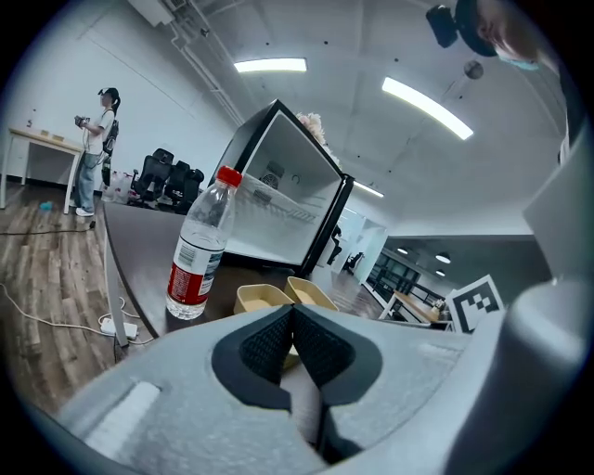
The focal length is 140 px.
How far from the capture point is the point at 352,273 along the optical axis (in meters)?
5.228

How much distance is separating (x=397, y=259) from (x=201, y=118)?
24.018ft

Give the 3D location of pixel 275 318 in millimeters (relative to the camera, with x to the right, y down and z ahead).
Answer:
(-13, 56, 86)

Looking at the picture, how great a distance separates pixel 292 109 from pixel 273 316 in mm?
4535

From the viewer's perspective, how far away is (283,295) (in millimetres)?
307

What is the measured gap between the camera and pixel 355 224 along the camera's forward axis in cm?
478.7

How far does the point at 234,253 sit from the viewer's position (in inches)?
15.31

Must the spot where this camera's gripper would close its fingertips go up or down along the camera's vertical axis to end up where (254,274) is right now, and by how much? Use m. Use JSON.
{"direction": "down", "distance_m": 0.071}

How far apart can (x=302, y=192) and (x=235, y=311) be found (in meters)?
0.607

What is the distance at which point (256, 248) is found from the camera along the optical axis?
522 mm

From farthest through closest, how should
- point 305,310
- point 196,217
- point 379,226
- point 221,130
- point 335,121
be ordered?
point 379,226 → point 335,121 → point 221,130 → point 196,217 → point 305,310

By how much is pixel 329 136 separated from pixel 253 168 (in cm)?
415.2

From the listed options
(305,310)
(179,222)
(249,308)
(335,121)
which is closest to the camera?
(305,310)

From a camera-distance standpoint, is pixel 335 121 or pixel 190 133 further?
pixel 335 121

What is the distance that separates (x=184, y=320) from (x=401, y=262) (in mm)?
6062

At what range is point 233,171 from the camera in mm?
158

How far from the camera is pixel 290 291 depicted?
0.359 meters

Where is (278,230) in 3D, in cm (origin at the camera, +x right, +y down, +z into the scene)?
(-7.8, -2.6, 72.5)

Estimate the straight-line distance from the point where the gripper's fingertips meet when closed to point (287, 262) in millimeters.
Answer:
438

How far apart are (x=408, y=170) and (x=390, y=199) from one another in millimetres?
1689

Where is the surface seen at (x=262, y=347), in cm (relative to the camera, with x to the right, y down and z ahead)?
(-1.9, 6.6, 6.9)

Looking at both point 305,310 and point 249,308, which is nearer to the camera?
point 305,310

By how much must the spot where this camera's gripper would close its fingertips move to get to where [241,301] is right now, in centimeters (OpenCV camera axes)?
(-9.5, 5.8, 10.4)

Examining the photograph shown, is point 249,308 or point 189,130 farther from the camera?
point 189,130

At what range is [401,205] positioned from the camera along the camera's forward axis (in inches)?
174.16

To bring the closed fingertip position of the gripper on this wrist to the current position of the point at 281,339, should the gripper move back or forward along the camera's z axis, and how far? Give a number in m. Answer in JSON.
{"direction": "back", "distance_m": 0.023}

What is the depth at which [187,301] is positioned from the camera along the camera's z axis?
155 millimetres
